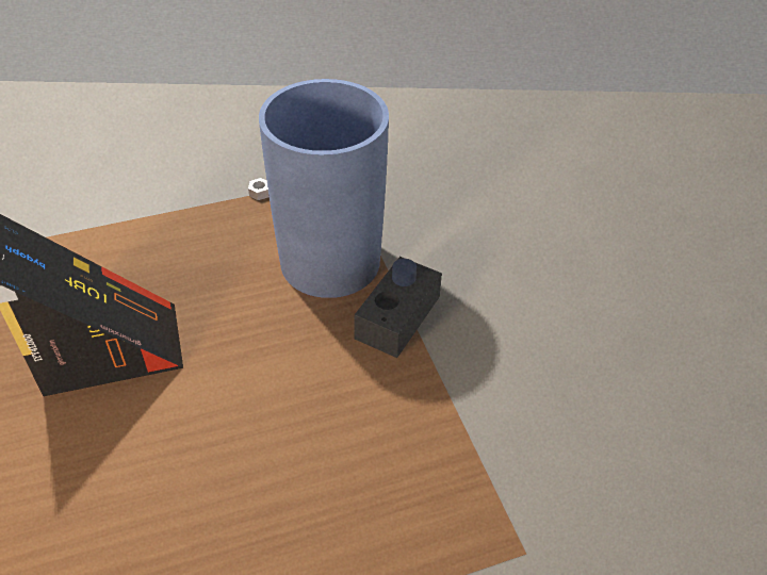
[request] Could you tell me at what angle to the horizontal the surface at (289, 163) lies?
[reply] 90 deg
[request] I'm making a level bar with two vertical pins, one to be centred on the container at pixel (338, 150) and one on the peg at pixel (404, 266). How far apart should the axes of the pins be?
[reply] 0.08 m
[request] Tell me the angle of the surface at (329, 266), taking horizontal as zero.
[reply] 88 deg
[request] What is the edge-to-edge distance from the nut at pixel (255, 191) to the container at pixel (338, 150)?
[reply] 0.06 m
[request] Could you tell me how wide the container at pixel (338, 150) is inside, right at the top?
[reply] 0.09 m
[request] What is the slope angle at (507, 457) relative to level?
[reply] 0 deg
